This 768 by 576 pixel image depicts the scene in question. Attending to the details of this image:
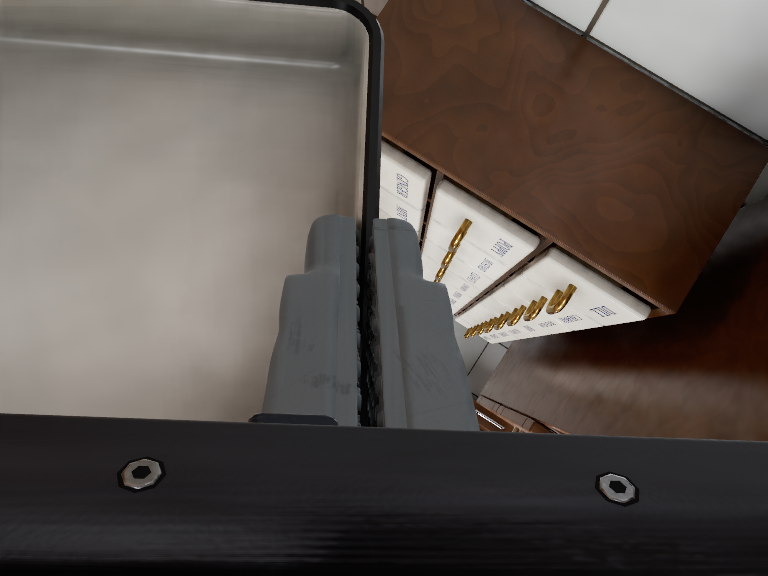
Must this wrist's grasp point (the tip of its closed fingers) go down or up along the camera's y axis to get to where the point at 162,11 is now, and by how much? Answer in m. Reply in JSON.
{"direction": "up", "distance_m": 0.065}

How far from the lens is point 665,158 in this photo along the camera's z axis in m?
0.584

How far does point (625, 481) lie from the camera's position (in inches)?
2.89

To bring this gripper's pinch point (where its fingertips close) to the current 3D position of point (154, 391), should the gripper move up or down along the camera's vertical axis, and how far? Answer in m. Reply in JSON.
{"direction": "down", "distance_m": 0.034}

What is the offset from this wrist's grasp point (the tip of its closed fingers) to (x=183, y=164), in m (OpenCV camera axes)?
(-0.049, -0.025, 0.020)

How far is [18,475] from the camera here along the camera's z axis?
0.221ft

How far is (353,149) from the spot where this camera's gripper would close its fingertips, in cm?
3.9

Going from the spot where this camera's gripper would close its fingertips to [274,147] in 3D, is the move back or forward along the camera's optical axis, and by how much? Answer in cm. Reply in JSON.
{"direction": "forward", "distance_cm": 2.4}

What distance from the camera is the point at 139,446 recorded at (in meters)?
0.072

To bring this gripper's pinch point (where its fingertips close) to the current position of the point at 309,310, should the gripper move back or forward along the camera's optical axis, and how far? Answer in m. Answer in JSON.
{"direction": "back", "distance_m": 0.043}

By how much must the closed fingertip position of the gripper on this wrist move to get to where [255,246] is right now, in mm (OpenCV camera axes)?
(-29, -3, 14)

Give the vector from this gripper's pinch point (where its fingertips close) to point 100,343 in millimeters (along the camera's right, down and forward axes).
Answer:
(-65, 22, 2)

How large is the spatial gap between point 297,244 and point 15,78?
9.2 cm

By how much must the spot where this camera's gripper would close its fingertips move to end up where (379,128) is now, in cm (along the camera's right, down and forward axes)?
(0.4, -3.1, 0.3)

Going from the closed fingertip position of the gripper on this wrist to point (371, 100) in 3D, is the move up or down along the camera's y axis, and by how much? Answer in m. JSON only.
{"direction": "up", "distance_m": 0.038}

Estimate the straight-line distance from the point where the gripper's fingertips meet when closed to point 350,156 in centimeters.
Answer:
3.7

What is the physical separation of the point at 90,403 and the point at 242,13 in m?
0.108

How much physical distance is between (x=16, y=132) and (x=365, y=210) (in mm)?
101

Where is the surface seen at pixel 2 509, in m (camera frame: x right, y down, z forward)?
(-0.036, 0.021, 0.064)

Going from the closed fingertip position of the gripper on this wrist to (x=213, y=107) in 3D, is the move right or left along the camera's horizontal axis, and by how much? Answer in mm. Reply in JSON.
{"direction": "left", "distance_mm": 43}
